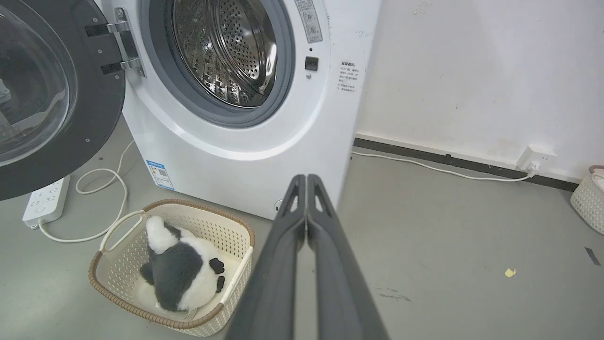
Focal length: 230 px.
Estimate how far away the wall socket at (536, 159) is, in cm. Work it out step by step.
Real span ≈ 11.7 cm
Opposite edges: (521, 155), (553, 164)
Span in pixels = √((553 − 521)² + (164 − 155)²) = 33 px
Depth = focal length × real span / span in pixels = 230 × 11.7 / 33 = 81.5 cm
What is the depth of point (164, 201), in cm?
56.4
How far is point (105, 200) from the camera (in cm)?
75.4
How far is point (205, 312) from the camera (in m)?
0.49
